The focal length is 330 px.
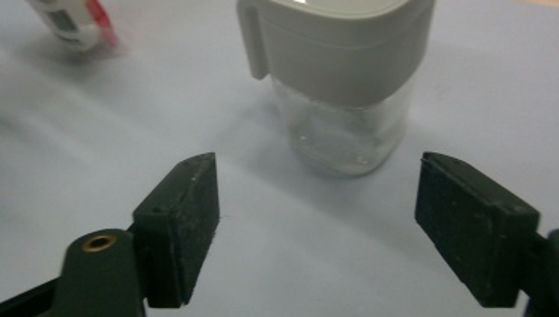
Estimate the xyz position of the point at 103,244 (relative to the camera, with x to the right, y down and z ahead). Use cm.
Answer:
(-3.6, 1.8, 6.8)

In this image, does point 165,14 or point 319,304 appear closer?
point 319,304

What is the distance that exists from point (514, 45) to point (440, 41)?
0.054m

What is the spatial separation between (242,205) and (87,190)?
120mm

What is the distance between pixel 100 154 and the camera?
0.258 meters

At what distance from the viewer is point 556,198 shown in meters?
0.174

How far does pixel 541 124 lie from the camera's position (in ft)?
0.660

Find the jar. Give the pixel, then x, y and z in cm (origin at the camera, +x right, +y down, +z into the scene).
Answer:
(346, 75), at (2.9, -3.6, 14.0)

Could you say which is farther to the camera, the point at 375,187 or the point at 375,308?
the point at 375,187

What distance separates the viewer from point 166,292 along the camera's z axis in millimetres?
71

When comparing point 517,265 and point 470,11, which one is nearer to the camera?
point 517,265

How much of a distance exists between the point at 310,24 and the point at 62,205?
0.218 meters

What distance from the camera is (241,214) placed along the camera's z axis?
0.677 ft

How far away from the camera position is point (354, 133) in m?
0.221

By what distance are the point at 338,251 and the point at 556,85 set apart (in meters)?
0.192

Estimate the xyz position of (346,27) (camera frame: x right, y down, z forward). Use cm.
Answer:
(2.5, -4.9, 12.1)

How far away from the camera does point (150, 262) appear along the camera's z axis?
0.069 meters

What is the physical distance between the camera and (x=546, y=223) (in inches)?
6.60
